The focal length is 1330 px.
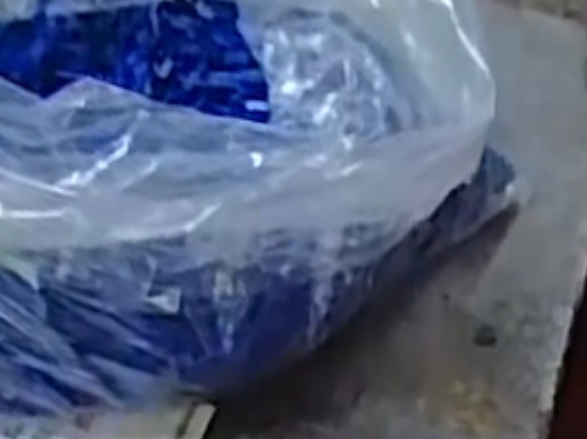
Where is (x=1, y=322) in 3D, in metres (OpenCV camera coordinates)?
(-0.080, 0.028, 0.358)

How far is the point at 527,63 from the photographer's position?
0.552 meters

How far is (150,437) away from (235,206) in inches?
3.08

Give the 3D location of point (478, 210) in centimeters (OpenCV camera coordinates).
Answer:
(6.3, -0.3, 46.6)

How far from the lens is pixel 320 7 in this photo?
1.438 ft

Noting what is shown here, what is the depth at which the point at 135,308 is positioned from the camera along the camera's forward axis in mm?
362

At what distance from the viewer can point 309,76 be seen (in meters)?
0.421

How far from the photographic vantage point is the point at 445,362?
0.425m

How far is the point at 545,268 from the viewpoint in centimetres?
45.6

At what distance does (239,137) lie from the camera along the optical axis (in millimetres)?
367

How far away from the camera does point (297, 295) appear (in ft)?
1.247

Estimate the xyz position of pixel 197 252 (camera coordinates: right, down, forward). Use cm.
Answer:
(-2.6, 0.9, 36.2)

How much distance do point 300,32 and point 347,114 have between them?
0.051 meters

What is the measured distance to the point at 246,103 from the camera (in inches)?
17.22
